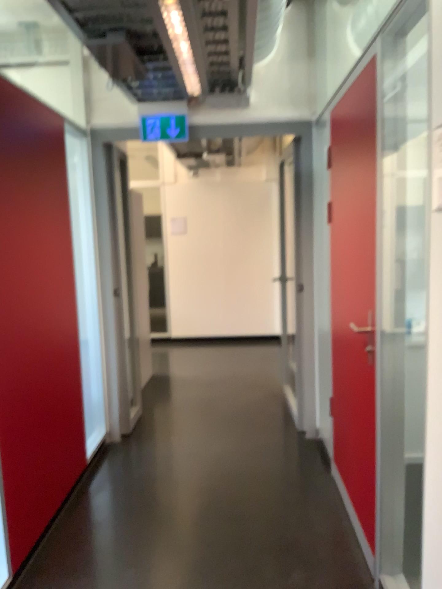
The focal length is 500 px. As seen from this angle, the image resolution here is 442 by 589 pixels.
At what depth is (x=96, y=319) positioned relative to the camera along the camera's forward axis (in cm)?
348

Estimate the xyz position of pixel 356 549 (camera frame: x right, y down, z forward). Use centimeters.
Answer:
(61, 116, 224)

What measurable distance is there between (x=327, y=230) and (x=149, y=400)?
2349 mm

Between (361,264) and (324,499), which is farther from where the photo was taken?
(324,499)

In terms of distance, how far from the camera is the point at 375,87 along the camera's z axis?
1825mm

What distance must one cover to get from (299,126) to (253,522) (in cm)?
244

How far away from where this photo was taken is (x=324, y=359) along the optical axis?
10.2 feet

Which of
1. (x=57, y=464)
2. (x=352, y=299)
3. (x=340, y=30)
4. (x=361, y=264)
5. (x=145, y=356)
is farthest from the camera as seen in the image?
(x=145, y=356)

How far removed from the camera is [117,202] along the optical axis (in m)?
3.72

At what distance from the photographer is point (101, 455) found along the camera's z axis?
129 inches

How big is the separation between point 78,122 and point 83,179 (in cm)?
39

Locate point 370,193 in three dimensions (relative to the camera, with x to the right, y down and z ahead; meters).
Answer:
(0.57, -0.38, 1.92)

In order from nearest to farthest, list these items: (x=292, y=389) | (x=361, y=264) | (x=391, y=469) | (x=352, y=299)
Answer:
(x=391, y=469)
(x=361, y=264)
(x=352, y=299)
(x=292, y=389)

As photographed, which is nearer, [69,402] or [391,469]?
[391,469]

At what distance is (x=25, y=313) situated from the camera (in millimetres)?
2252

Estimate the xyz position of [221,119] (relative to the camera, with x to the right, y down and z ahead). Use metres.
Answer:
(-0.01, -1.15, 3.31)

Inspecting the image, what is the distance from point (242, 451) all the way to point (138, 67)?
2.41 meters

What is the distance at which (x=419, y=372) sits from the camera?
5.96 ft

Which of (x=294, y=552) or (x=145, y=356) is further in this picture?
(x=145, y=356)

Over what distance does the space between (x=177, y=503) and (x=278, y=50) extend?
282 cm

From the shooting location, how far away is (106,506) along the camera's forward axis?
269 centimetres

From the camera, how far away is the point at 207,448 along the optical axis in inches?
133

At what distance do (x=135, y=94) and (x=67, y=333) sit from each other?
1631 millimetres
